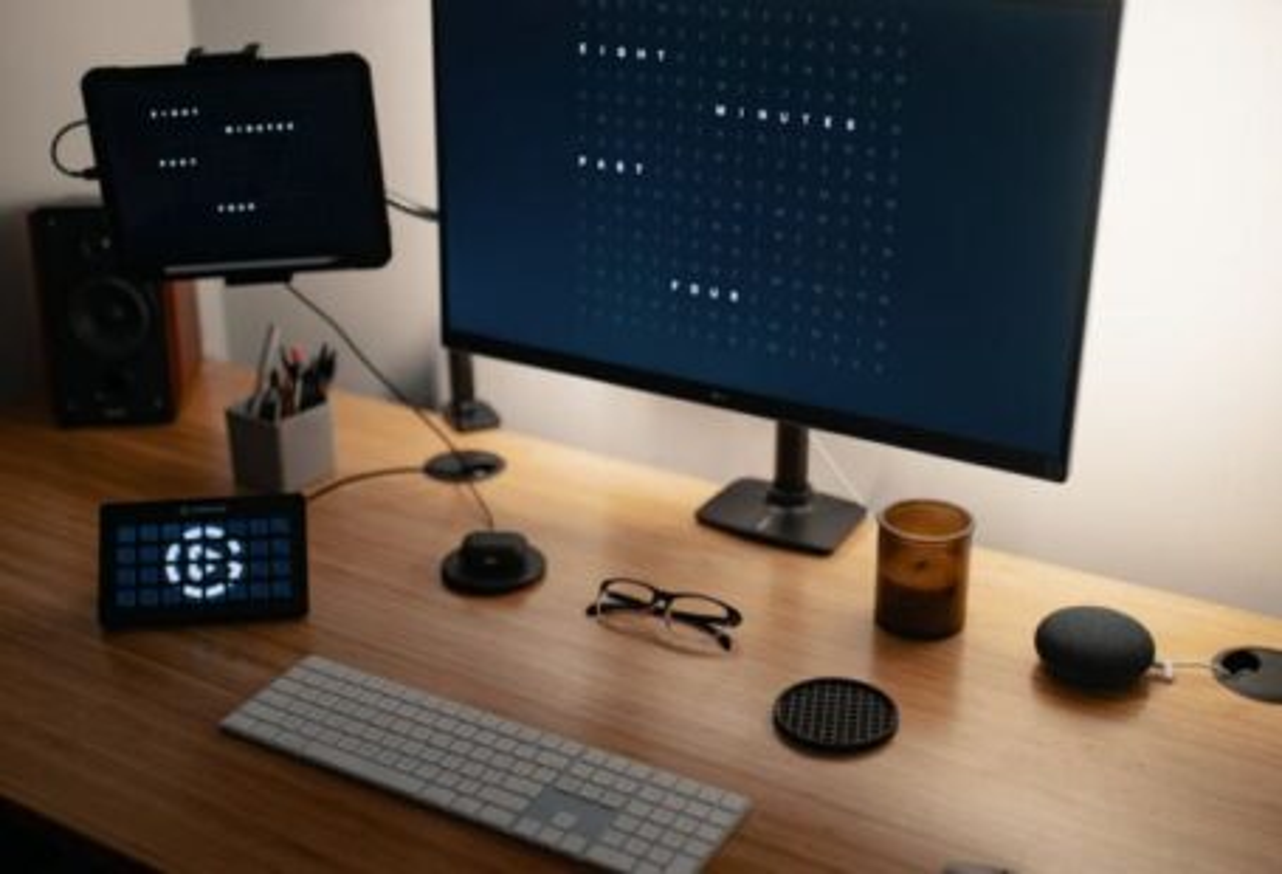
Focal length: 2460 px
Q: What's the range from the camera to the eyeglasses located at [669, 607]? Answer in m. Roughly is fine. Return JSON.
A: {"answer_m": 2.1}
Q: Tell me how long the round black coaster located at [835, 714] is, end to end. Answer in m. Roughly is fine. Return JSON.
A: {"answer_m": 0.1}
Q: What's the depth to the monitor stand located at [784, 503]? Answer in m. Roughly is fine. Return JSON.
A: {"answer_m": 2.2}
